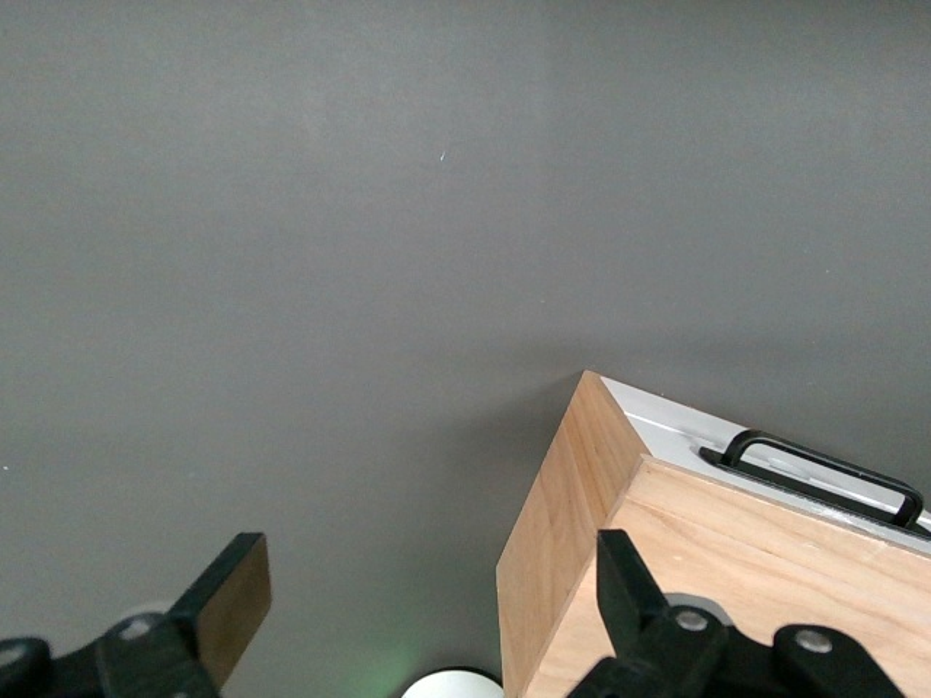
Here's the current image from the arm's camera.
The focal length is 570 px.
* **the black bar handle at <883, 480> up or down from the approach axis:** down
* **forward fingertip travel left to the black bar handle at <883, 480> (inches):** 10.7
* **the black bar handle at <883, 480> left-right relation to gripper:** right
